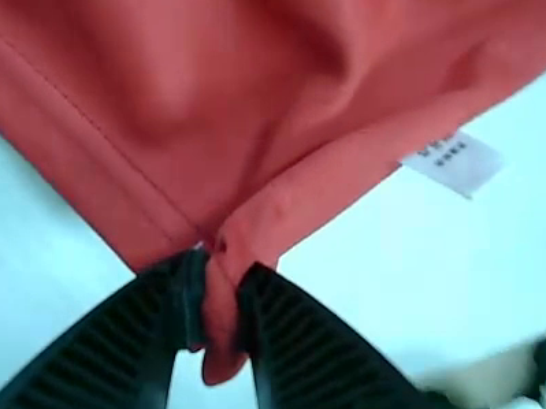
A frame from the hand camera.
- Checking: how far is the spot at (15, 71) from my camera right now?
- Looks like 13.8 centimeters.
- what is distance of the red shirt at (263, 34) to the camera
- The camera is 14.7 centimeters from the red shirt at (263, 34).
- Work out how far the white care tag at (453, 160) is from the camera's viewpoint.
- The white care tag at (453, 160) sits about 17.9 centimeters away.
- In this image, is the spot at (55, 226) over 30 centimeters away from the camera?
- No.
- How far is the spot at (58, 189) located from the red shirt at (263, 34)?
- roughly 6.3 centimeters
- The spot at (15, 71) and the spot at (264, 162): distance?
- Looks like 6.2 centimeters.
